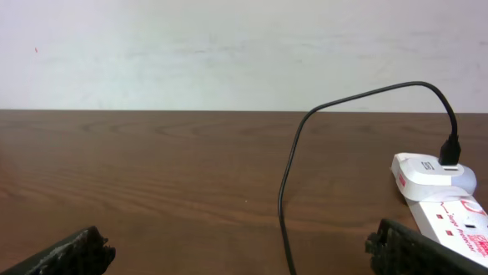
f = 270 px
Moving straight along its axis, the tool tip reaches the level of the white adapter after 6.8 in.
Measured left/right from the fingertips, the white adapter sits 8.5 in right.
